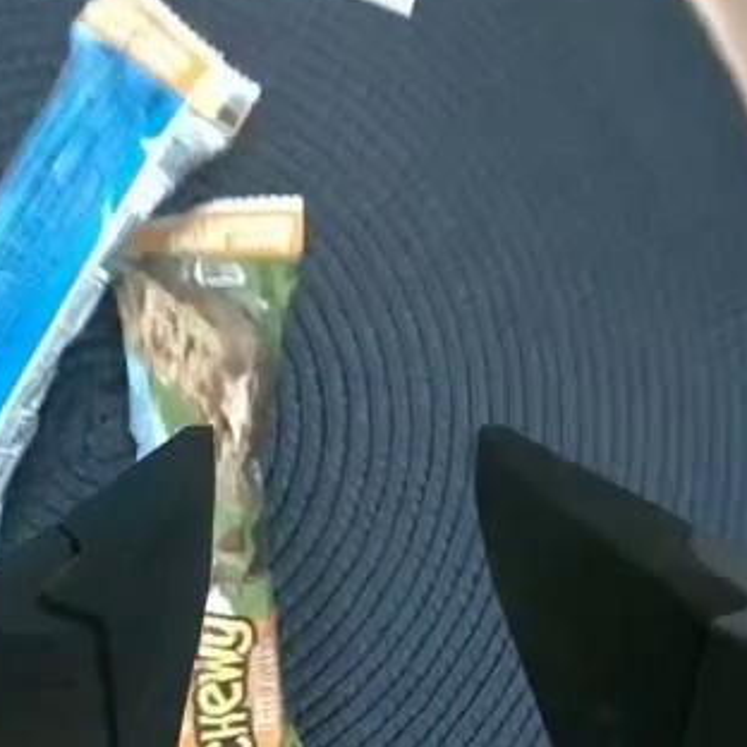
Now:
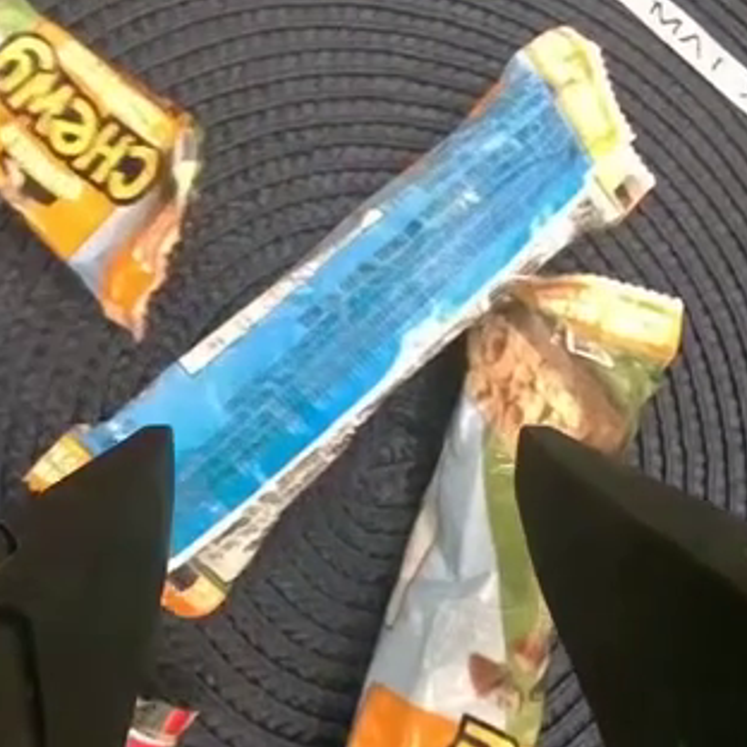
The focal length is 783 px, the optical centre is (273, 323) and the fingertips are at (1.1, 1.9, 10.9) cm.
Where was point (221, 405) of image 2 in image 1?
out of view
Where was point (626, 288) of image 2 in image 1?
[245, 203]
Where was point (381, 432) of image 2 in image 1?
[86, 398]
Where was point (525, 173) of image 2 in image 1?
[110, 136]
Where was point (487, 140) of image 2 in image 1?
[62, 122]
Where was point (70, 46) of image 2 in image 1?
out of view
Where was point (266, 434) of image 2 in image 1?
out of view
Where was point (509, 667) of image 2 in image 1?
[218, 564]
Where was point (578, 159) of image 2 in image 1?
[165, 101]
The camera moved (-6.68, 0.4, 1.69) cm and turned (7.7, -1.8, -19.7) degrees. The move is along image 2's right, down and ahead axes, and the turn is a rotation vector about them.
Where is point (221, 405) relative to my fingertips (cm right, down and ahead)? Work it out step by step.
Same point in image 1: out of view, so can't triangulate
Depth ≈ 13.4 cm
Right of the camera = (x − centre x) × depth ÷ focal length = (221 − 273) × 13.4 ÷ 783 = -0.9 cm
Down from the camera = (y − centre y) × depth ÷ focal length = (405 − 323) × 13.4 ÷ 783 = 1.4 cm
From the fingertips = (right, down, depth) − fingertips = (-0.9, 1.4, 13.4) − (1.1, 1.9, 10.9) = (-2.0, -0.5, 2.5) cm
Would closing now pinch that exact spot? no
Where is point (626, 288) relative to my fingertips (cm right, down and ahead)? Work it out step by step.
Same point in image 1: (245, 203)
Lens distortion: small
Without the rotation = (245, 203) rotated by (-7.7, 1.8, 19.7) degrees = (293, 309)
Parallax in x = 293 − 626 = -333 px
Pixels from centre = 293 − 273 = 20 px
Depth = (focal length × move right − pixels from centre × move ahead) ÷ parallax = (783 × (-6.68) − 20 × 1.69) ÷ (-333) = (-5230.44 − 33.8) ÷ (-333) = -5264.24 ÷ (-333) = 15.8 cm
Right of the camera = (x − centre x) × depth ÷ focal length = (626 − 273) × 15.8 ÷ 783 = 7.1 cm
Down from the camera = (y − centre y) × depth ÷ focal length = (288 − 323) × 15.8 ÷ 783 = -0.7 cm
From the fingertips = (right, down, depth) − fingertips = (7.1, -0.7, 15.8) − (1.1, 1.9, 10.9) = (6.0, -2.6, 4.9) cm
Would closing now pinch that exact spot? no
